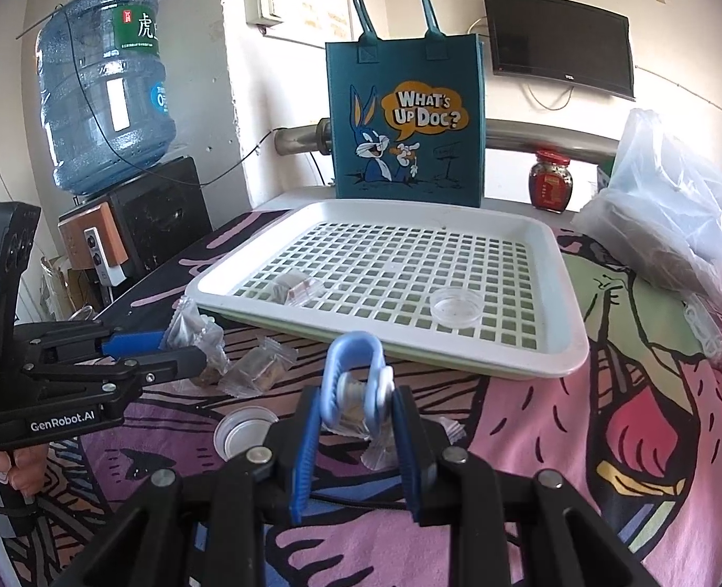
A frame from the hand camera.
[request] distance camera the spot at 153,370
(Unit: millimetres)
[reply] About 139 millimetres
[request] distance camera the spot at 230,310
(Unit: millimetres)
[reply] About 222 millimetres
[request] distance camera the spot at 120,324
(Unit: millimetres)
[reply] About 280 millimetres
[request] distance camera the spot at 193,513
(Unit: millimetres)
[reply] About 57 millimetres
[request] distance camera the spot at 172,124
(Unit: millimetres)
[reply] About 458 millimetres
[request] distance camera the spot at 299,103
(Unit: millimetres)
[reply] About 682 millimetres
